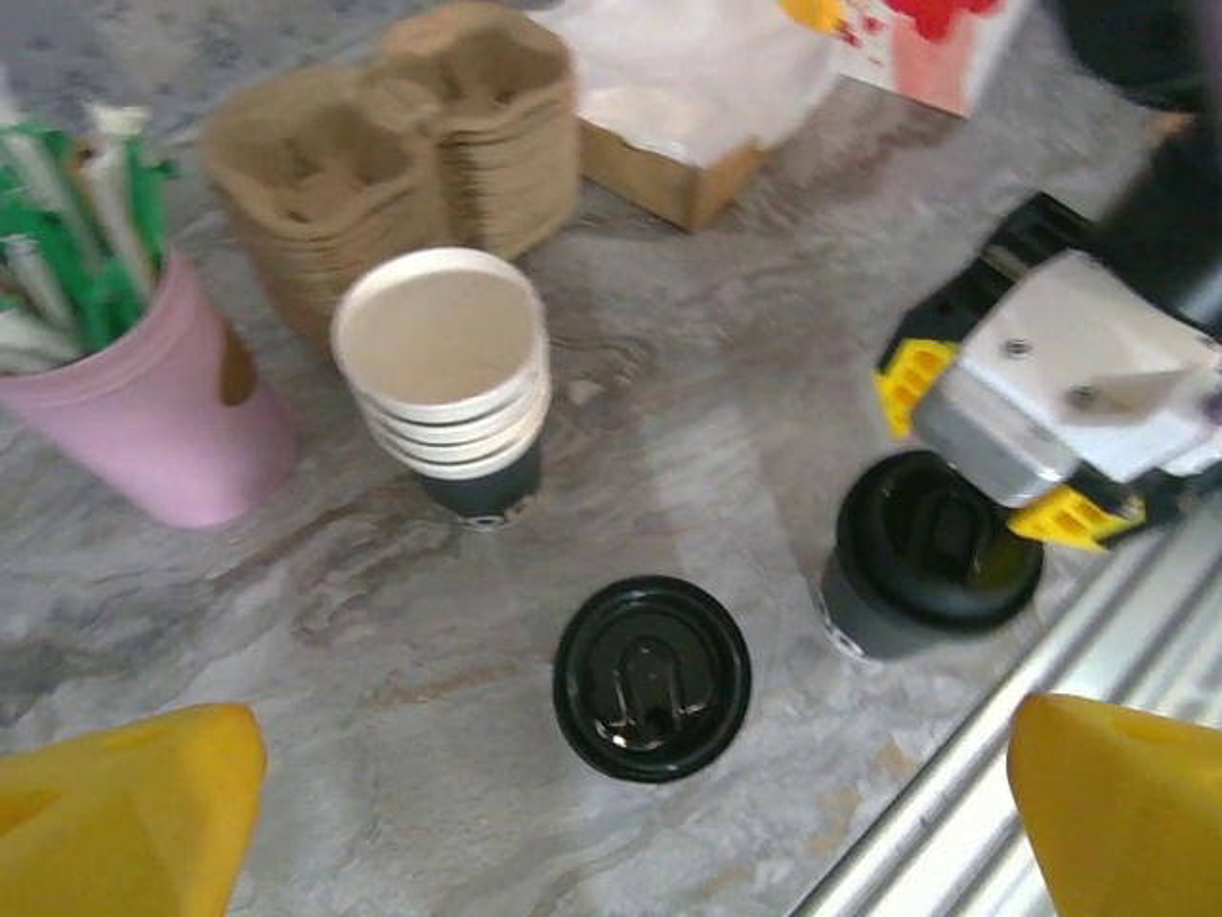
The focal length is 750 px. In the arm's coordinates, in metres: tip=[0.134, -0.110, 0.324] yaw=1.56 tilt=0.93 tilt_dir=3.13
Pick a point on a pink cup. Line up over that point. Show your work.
Pink cup: pixel (172, 415)
Spot straight below the gripper: (632, 827)
Gap right in the image ~ -0.226 m
Gap up in the image ~ 0.177 m
Image right, in the arm's axes = (cos(yaw), sin(yaw)) = (cos(1.56), sin(1.56)) = (0.011, 1.000)
Image up, in the arm's axes = (-sin(yaw), cos(yaw)) = (-1.000, 0.011)
Move = gap right * image right + gap up * image up = -0.226 * (0.011, 1.000) + 0.177 * (-1.000, 0.011) = (-0.179, -0.224) m
Goal = tip + move = (0.134, -0.110) + (-0.179, -0.224) = (-0.045, -0.334) m
Distance to move = sqrt((-0.179)**2 + (-0.224)**2) = 0.287 m
Already lined up (within 0.02 m)? 0.287 >= 0.02, so no
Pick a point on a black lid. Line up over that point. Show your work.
Black lid: pixel (652, 682)
Spot straight below the gripper: (632, 827)
Gap right in the image ~ 0.008 m
Gap up in the image ~ 0.059 m
Image right, in the arm's axes = (cos(yaw), sin(yaw)) = (cos(1.56), sin(1.56)) = (0.011, 1.000)
Image up, in the arm's axes = (-sin(yaw), cos(yaw)) = (-1.000, 0.011)
Move = gap right * image right + gap up * image up = 0.008 * (0.011, 1.000) + 0.059 * (-1.000, 0.011) = (-0.059, 0.009) m
Goal = tip + move = (0.134, -0.110) + (-0.059, 0.009) = (0.075, -0.101) m
Distance to move = sqrt((-0.059)**2 + 0.009**2) = 0.060 m
Already lined up (within 0.02 m)? 0.060 >= 0.02, so no
